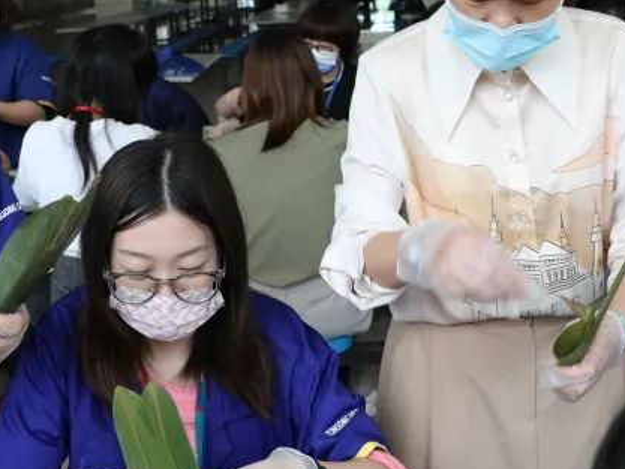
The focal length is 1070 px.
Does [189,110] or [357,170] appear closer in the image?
[357,170]

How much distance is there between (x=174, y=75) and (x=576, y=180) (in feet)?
17.0

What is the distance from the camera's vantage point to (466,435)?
156 cm

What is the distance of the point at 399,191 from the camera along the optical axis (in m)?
1.58

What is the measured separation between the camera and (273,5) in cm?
1558

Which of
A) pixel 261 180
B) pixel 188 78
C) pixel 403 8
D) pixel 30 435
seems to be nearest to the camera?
pixel 30 435

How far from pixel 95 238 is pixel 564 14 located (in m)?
0.76

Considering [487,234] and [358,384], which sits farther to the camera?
[358,384]

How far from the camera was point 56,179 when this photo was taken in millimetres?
3111

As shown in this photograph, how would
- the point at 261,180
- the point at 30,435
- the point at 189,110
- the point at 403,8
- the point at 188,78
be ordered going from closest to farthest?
the point at 30,435 → the point at 261,180 → the point at 189,110 → the point at 188,78 → the point at 403,8

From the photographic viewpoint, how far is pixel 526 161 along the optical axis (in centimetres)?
154

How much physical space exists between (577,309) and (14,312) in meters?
0.74

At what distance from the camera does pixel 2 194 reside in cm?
156

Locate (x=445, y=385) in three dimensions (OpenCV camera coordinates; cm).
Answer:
(20, 22, 156)

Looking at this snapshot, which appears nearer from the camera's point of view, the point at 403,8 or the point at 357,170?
the point at 357,170

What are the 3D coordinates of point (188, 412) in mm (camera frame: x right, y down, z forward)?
(-182, 263, 1573)

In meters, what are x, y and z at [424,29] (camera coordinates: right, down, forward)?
(0.17, -0.31, 1.60)

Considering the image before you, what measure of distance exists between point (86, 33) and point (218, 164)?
6.47 ft

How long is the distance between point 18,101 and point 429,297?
9.92ft

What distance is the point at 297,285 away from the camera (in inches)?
114

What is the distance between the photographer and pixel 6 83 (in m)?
4.23

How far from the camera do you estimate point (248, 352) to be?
61.2 inches

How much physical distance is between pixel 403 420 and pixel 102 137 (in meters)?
1.77
